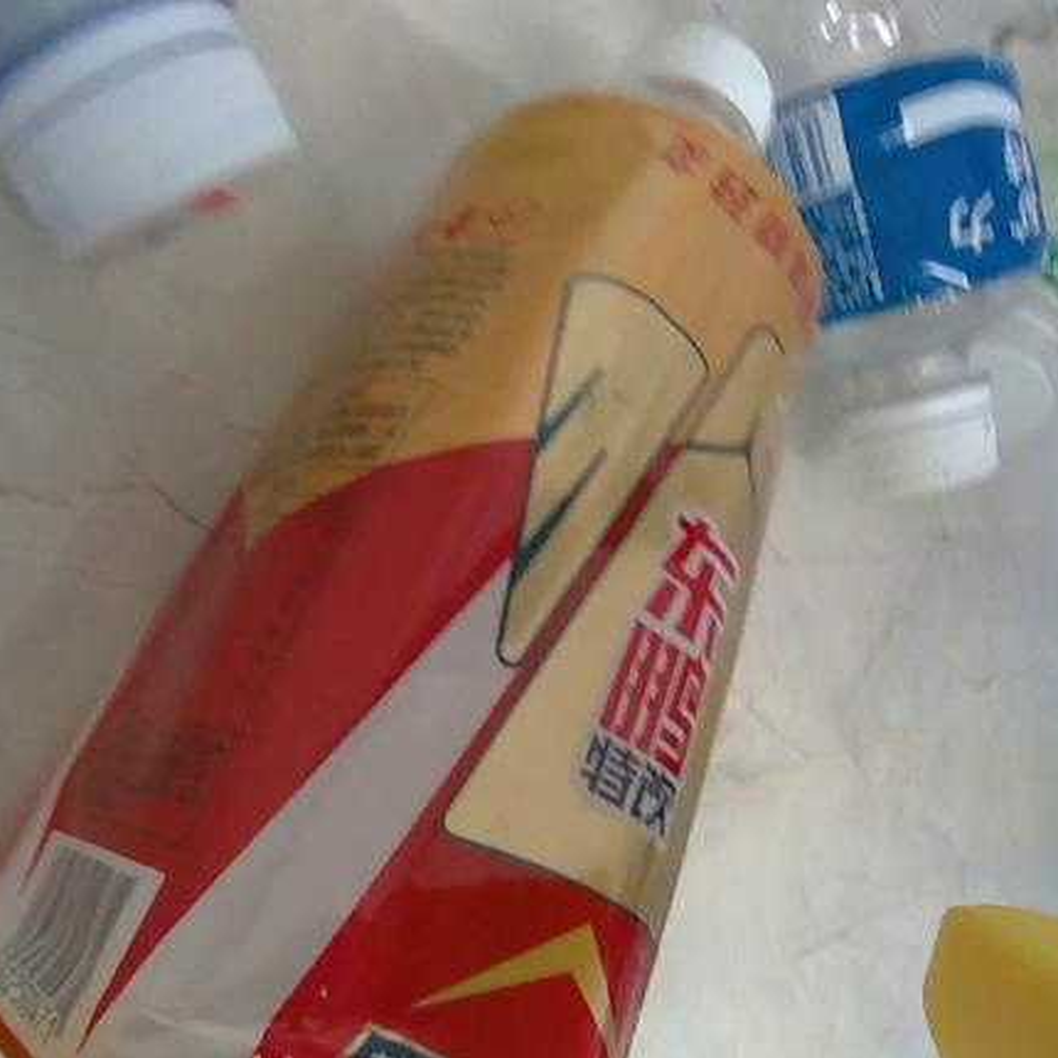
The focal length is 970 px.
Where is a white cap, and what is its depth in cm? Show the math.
Position in the image: (124, 121)
Edges: (14, 183), (256, 62)
Apparent span = sqrt((256 - 14)^2 + (183 - 62)^2) = 271 px
Physical span ≈ 3.0 cm
Depth = focal length * physical span / apparent span = 970 * 3.0 / 271 = 10.7 cm
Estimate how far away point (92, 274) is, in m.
0.137
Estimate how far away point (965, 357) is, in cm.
21.9
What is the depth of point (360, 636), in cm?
9.3
